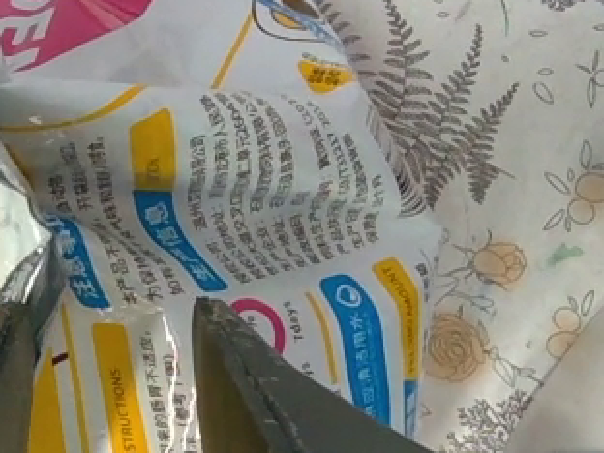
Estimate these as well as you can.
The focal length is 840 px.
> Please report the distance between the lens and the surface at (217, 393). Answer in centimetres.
11.9 cm
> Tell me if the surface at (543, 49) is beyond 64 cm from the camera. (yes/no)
No
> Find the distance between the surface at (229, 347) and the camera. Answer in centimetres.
11.9 cm
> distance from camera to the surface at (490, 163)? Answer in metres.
0.358 m
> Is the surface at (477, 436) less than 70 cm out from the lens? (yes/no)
Yes
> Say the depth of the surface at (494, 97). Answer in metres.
0.358 m
